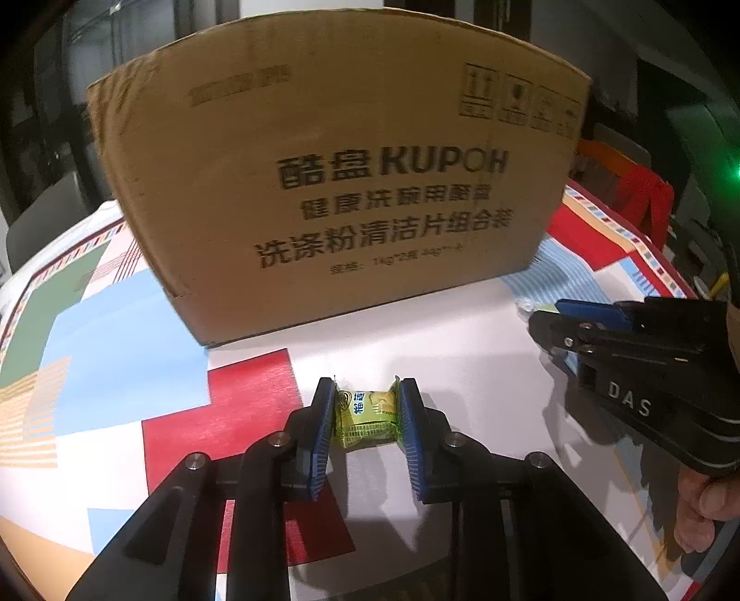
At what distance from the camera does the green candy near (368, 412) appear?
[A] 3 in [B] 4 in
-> [B]
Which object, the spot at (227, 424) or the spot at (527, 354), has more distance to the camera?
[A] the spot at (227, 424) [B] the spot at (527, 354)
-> [B]
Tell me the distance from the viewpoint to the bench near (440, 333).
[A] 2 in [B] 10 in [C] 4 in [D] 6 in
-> [D]
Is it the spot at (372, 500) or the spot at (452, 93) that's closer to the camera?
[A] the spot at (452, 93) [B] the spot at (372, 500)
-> [A]
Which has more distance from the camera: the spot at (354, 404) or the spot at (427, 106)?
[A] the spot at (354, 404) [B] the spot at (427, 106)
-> [A]
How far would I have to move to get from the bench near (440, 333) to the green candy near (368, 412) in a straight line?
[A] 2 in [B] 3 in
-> [B]
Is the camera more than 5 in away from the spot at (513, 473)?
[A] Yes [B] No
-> [B]
